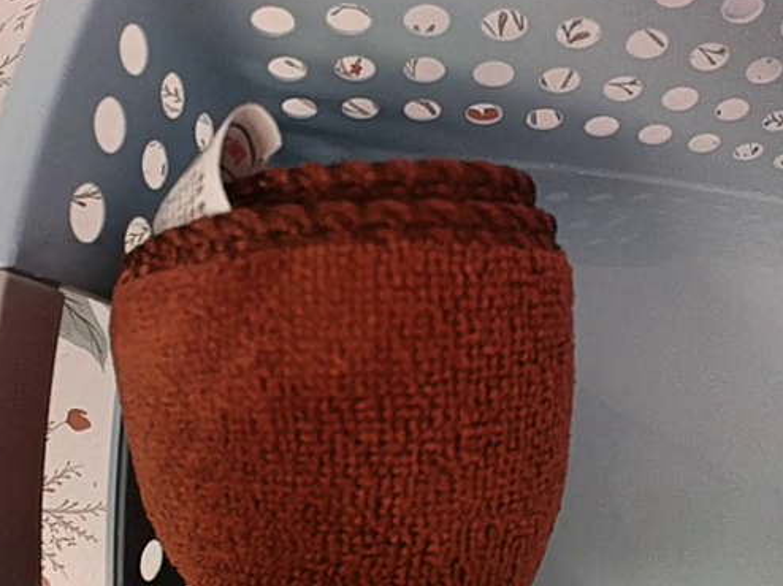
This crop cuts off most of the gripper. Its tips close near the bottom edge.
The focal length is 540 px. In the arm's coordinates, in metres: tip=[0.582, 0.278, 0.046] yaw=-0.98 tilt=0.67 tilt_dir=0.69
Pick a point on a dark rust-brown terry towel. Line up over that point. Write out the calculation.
Dark rust-brown terry towel: at (343, 350)
Going straight down, the gripper lands at: (364, 579)
Error right in the image ~ 0.003 m
Error up in the image ~ 0.038 m
Image right, in the arm's axes = (cos(yaw), sin(yaw)) = (cos(-0.98), sin(-0.98)) = (0.557, -0.830)
Image up, in the arm's axes = (-sin(yaw), cos(yaw)) = (0.830, 0.557)
Move = error right * image right + error up * image up = 0.003 * (0.557, -0.830) + 0.038 * (0.830, 0.557) = (0.033, 0.019) m
Target = tip + move = (0.582, 0.278) + (0.033, 0.019) = (0.615, 0.297) m
Distance to move = sqrt(0.033**2 + 0.019**2) = 0.038 m
Lined up to begin with (within 0.02 m)? 0.038 >= 0.02, so no
